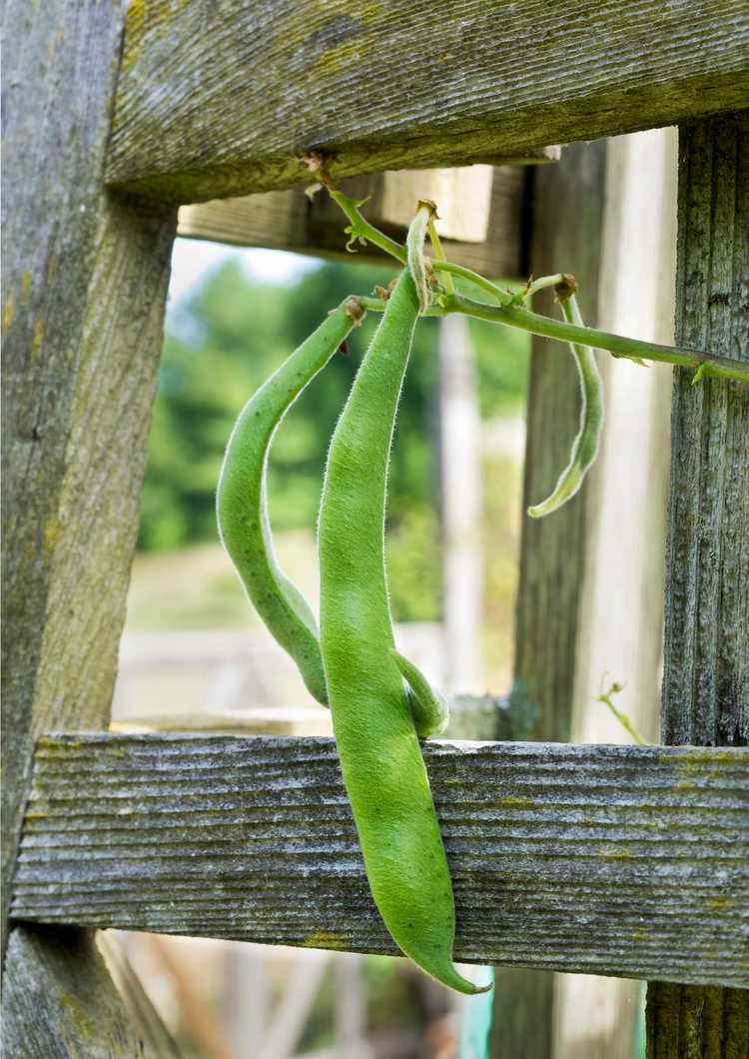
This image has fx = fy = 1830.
- deeper of the vertical wooden post @ (461, 509) and the green bean pod @ (372, 662): the vertical wooden post
- longest extent of the green bean pod @ (372, 662): 17 centimetres
